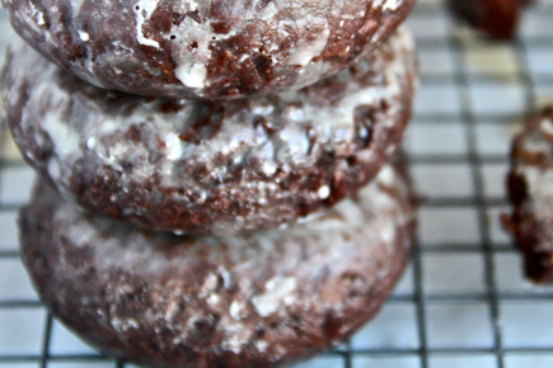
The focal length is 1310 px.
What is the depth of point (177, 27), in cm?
22.3
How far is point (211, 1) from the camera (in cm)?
22.2
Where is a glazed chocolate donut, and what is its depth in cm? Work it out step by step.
Location: (209, 142)
Edge pixels: (18, 146), (399, 138)
Size in the image = √((399 − 18)² + (146 − 138)²) = 381 px
Real size ≈ 7.2 cm
Depth = focal length × real size / size in the image = 1310 × 7.2 / 381 = 24.8 cm
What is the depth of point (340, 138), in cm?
25.0
